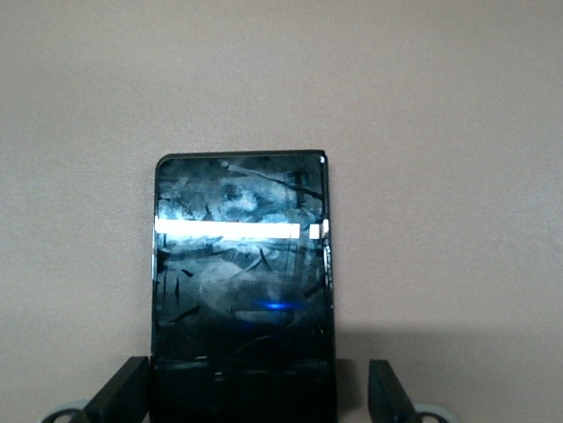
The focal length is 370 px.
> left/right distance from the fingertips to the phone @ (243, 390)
left by 0.6 cm
